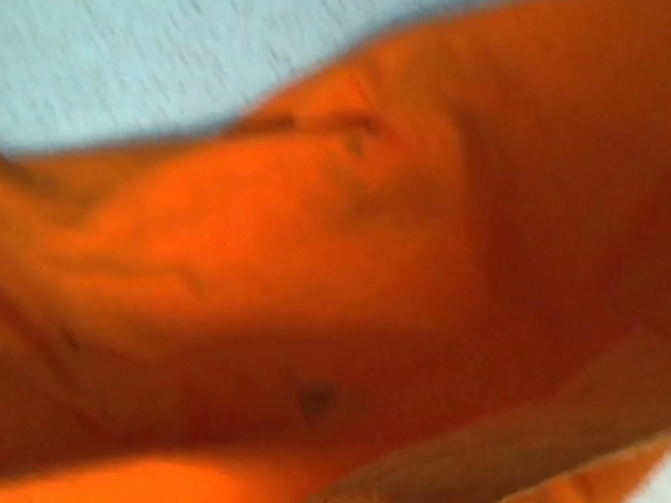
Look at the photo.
Question: How far apart are the cloth at (458, 242) and the point at (92, 185) in real space, point to point?
1) 19.1 cm
2) 40.0 cm
Answer: 1

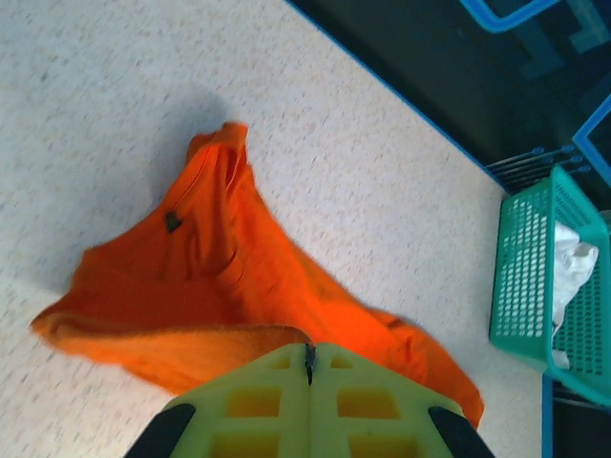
Question: How far apart are the small dark label at (172, 221) and the basket at (525, 278) in real space, point to point?
1) 14.4 cm
2) 28.2 cm
3) 55.1 cm
4) 7.4 cm
Answer: 3

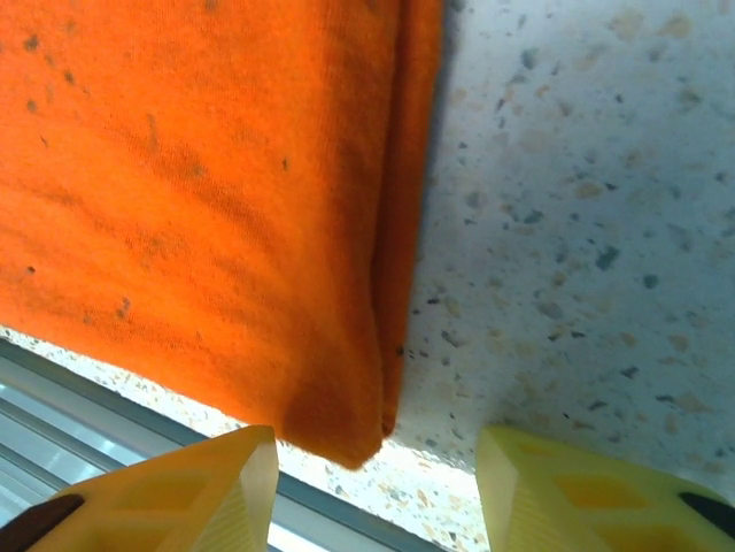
Question: How far apart are the point at (551, 460) and the shirt at (339, 426) in real space, point to point?
1) 4.6 cm
2) 7.8 cm
Answer: 1

